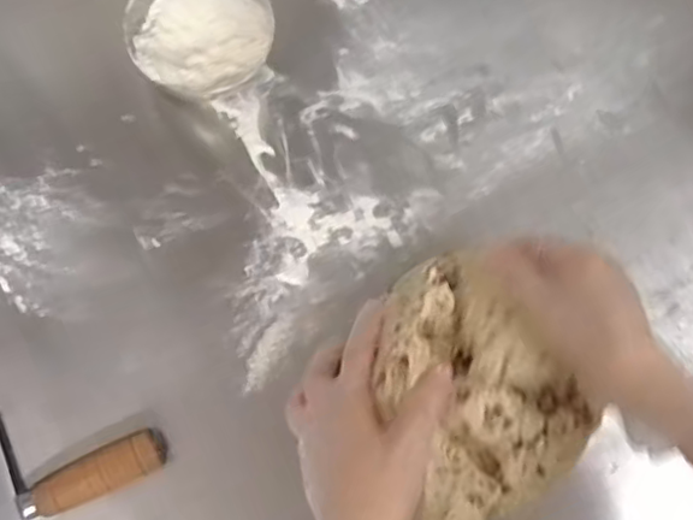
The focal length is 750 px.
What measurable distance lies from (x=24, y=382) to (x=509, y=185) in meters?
0.404

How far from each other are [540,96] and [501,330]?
0.246 metres

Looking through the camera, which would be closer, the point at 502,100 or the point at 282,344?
the point at 282,344

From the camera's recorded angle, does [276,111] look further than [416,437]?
Yes

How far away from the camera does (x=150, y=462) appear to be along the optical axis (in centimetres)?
51.1

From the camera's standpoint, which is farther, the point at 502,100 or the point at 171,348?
the point at 502,100

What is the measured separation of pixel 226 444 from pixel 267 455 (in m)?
0.031

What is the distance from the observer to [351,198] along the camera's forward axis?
59.4 centimetres

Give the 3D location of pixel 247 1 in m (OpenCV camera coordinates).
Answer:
(-0.078, -0.201, 0.584)

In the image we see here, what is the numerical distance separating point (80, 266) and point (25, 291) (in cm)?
4.5

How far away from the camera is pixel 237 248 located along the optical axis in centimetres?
57.7

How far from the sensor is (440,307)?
0.486m

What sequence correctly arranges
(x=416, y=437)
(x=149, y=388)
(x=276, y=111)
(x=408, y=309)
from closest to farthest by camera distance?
(x=416, y=437) < (x=408, y=309) < (x=149, y=388) < (x=276, y=111)

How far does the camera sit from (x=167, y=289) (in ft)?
1.850

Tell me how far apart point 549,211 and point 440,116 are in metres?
0.115

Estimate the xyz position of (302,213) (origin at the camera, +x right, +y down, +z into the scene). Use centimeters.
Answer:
(-3.5, -3.6, 58.7)

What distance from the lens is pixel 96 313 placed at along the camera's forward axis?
0.554 m

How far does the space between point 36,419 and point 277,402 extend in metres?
0.178

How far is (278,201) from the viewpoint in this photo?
0.588 metres

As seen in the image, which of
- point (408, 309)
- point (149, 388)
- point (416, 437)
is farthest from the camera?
point (149, 388)

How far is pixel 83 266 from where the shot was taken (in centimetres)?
56.4

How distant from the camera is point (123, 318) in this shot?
555 millimetres

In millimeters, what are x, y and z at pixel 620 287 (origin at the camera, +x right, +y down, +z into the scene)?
(161, 16, 451)
